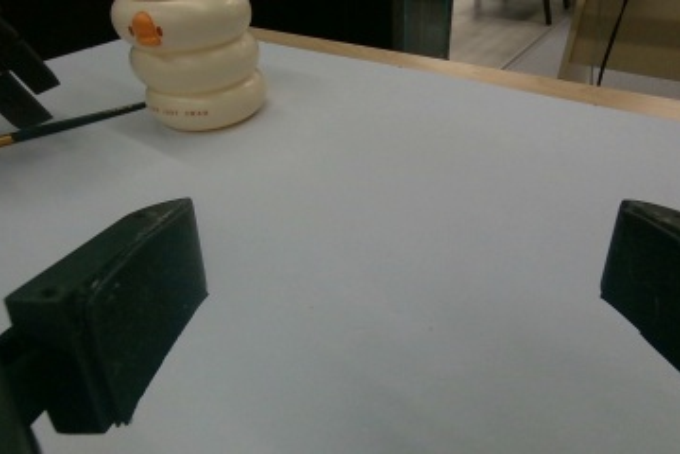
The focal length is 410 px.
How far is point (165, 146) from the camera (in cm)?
33.2
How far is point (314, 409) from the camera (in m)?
0.164
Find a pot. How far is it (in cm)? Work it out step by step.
Pixel: (189, 61)
Endpoints: (131, 66), (257, 66)
Size in pixels = 257 - 131 = 126 px
True size ≈ 9.6 cm
Distance = focal length * true size / size in pixels = 410 * 9.6 / 126 = 31.2 cm
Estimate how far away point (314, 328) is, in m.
0.195
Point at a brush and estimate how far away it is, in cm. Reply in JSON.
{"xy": [67, 122], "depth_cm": 36.5}
